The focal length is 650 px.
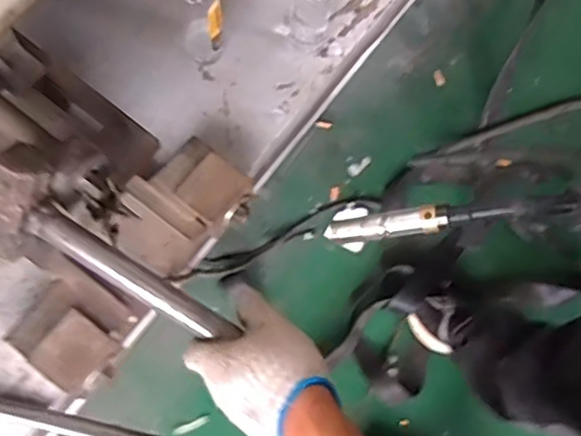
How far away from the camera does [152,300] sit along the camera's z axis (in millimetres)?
560

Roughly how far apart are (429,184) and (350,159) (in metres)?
0.189

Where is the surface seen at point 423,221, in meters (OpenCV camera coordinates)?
(0.113, 0.003, 0.558)

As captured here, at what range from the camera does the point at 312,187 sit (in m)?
1.460

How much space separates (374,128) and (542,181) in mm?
397

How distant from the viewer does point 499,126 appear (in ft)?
5.001

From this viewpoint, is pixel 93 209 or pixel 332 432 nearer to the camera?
pixel 332 432

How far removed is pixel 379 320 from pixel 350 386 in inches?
5.75

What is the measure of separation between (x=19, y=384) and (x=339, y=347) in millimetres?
683

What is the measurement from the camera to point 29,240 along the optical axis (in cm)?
58.2

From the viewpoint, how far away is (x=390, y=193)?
147.8 centimetres

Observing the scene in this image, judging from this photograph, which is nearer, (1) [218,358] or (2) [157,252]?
(1) [218,358]

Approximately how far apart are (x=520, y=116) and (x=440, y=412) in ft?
2.321

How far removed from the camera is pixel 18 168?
0.538 meters

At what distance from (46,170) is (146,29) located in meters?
0.480

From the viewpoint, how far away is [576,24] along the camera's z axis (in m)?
1.515

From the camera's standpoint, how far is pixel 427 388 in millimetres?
1319

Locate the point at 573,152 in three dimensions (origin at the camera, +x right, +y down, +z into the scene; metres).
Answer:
(0.653, -0.152, 1.496)

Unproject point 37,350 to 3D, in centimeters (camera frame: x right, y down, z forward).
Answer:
(-29.5, 15.4, 77.7)

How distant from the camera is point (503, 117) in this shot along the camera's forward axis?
5.036 feet

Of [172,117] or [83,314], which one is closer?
[83,314]

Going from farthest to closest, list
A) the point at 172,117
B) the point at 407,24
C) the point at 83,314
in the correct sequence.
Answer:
the point at 407,24
the point at 172,117
the point at 83,314

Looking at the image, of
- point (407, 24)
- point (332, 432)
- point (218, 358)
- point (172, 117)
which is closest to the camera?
point (332, 432)
